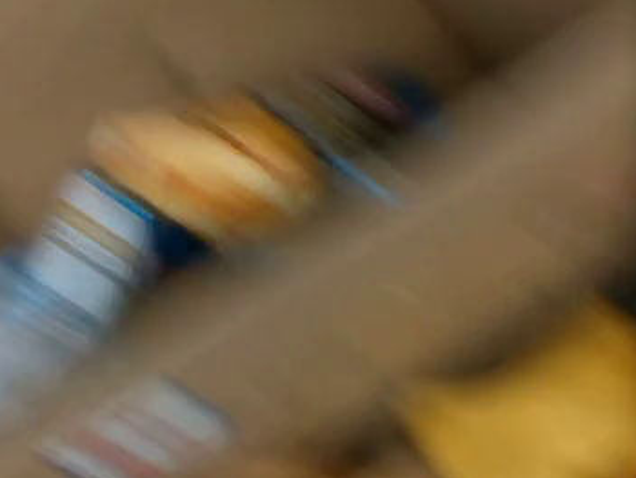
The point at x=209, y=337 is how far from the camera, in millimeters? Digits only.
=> 262
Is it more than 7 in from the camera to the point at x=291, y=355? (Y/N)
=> Y.
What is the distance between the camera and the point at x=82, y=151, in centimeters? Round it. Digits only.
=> 46
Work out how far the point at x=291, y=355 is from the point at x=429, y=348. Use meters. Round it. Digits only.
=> 0.06
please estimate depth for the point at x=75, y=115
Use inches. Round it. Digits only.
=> 18
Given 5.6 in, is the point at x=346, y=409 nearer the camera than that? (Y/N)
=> N.
